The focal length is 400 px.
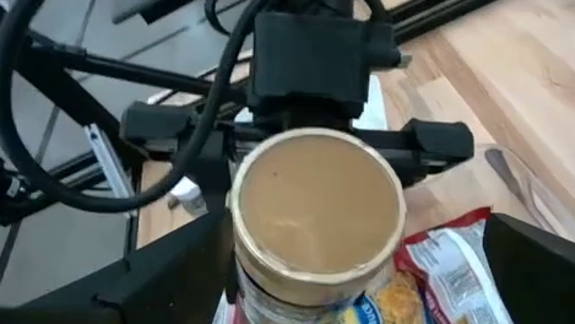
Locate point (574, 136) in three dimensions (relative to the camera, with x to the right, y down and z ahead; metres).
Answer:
(0.317, -0.028, 0.410)

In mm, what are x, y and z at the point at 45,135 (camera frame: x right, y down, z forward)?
(-1576, -174, 2757)

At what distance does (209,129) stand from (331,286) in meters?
0.087

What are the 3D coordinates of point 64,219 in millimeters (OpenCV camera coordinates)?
(-1139, 293, 2150)

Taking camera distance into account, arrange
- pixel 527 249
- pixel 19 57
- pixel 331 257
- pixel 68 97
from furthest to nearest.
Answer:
pixel 68 97, pixel 19 57, pixel 331 257, pixel 527 249

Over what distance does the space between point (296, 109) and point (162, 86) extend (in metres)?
0.466

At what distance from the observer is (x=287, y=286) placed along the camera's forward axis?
4.98 inches

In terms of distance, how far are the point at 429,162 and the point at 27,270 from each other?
2300 millimetres

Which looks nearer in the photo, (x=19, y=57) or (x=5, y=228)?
(x=19, y=57)

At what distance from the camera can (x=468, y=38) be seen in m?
0.566

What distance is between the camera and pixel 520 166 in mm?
417

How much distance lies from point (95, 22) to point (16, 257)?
87.49 inches

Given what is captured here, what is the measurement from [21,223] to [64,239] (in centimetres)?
40.8

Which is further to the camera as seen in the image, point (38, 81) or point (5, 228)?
point (5, 228)

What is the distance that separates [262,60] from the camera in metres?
0.165

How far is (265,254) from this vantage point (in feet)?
0.409

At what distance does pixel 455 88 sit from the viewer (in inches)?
20.47

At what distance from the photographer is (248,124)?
21.6cm

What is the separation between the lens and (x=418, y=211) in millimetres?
435

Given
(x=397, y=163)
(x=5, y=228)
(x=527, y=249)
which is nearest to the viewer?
(x=527, y=249)

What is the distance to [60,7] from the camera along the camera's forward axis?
3758mm

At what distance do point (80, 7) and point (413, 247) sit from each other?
4.041 meters

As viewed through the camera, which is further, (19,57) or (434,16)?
(434,16)
